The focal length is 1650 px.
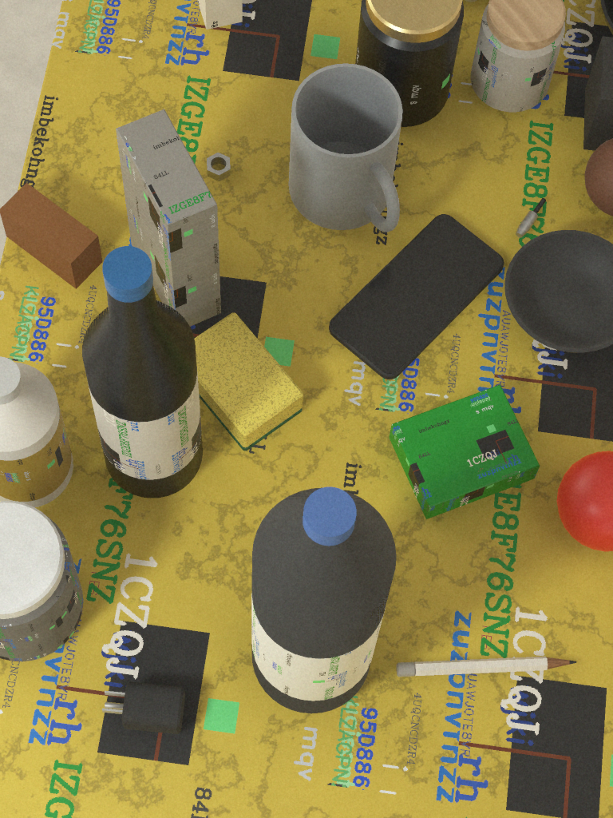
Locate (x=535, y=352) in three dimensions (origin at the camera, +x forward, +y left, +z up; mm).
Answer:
(1324, -184, 45)

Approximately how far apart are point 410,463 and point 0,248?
130.0cm

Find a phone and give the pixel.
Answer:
(416, 296)

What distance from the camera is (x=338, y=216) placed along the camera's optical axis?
1342 mm

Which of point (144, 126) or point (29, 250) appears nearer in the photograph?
point (144, 126)

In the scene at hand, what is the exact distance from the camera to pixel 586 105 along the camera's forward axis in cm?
140.9

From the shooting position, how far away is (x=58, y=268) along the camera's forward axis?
52.08 inches

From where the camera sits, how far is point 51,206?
1.31m

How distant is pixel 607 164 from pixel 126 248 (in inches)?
19.05

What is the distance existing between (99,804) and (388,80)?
0.59 metres

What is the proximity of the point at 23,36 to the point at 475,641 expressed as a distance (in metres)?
1.63

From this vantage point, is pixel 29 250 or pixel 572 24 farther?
pixel 572 24

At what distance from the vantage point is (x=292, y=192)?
1360 millimetres

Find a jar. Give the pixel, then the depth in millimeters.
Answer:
(517, 52), 1335 millimeters

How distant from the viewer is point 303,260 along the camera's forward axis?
1.35m

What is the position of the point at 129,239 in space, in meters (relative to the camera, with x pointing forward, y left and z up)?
(1.354, 0.145, 0.139)

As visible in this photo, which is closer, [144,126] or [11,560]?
[11,560]

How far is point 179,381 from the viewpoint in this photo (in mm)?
1099

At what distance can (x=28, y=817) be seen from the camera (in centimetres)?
116.8
